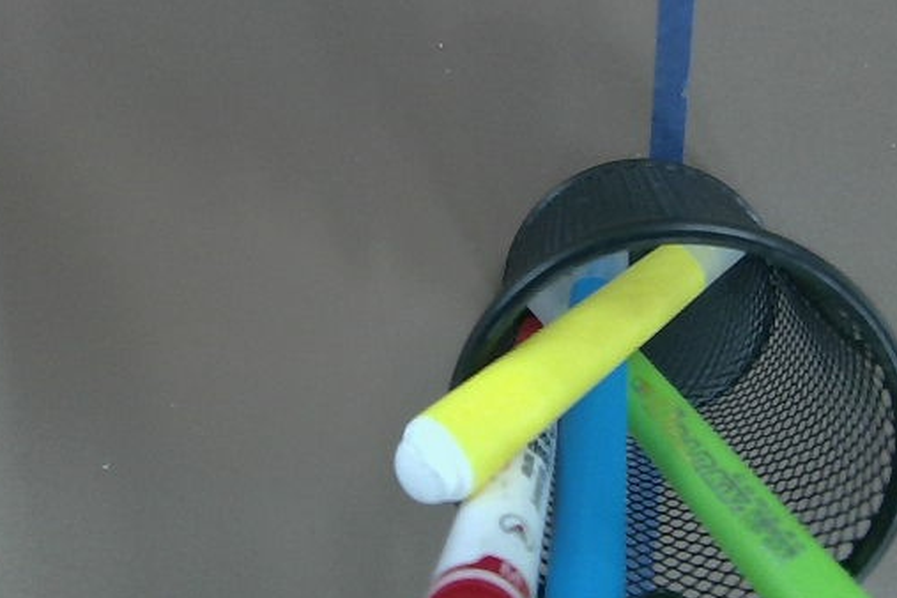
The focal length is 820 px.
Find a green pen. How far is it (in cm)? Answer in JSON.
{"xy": [793, 574], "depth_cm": 15.0}
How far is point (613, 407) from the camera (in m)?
0.18
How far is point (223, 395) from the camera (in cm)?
26.6
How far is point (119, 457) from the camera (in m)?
0.27
